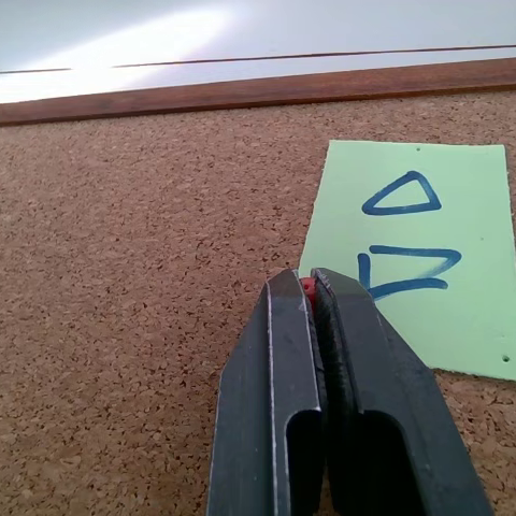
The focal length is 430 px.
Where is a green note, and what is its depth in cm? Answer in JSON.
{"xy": [411, 217], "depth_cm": 11.9}
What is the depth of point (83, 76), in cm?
23.4
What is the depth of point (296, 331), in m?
0.071
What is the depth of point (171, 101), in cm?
18.0
